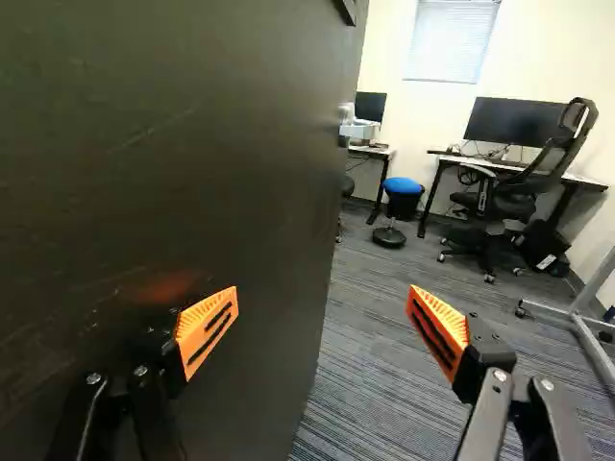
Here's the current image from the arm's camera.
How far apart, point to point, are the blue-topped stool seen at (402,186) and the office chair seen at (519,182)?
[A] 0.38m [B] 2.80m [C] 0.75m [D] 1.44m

C

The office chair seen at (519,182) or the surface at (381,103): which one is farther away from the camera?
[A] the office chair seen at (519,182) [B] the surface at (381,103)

B

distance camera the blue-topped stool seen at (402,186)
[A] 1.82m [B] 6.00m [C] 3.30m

A

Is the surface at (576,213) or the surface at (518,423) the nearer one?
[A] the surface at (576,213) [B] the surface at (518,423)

B

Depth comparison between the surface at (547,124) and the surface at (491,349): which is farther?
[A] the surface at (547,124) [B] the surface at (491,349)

A

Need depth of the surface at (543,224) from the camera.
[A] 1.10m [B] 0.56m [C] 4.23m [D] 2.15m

D

